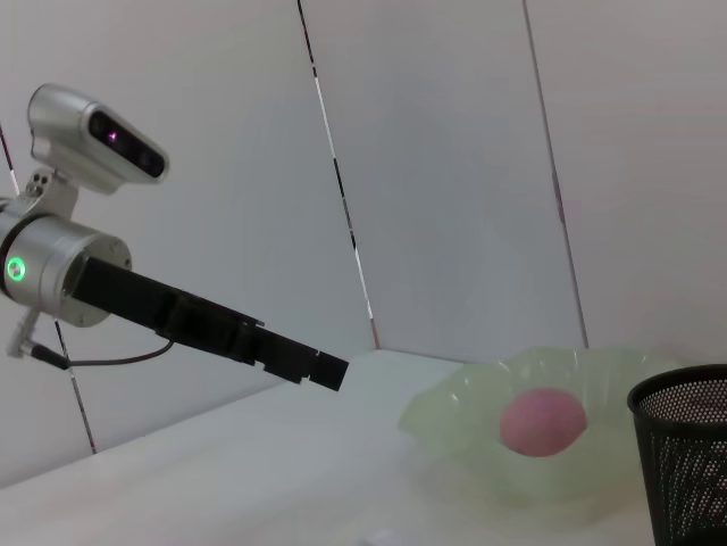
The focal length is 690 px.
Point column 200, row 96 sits 87.3 cm from the camera.
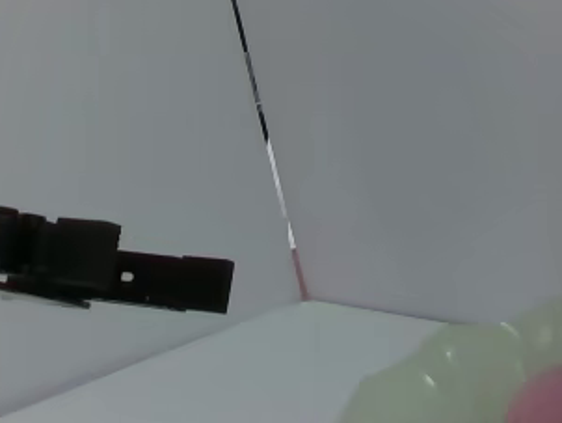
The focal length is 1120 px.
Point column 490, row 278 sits 78.2 cm from the camera.
